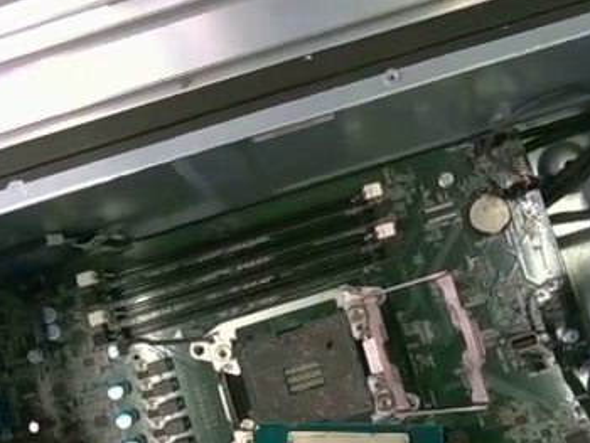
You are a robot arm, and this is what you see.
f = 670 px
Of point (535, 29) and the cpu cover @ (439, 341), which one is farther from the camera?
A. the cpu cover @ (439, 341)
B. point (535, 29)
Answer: A
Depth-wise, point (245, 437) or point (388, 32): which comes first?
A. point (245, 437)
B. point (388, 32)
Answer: B
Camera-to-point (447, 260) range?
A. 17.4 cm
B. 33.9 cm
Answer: B
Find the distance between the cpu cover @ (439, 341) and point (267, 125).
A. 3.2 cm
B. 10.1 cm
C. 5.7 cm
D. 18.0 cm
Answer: D
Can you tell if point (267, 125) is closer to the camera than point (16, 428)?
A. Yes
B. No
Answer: A
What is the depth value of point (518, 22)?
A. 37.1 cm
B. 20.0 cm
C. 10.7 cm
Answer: B
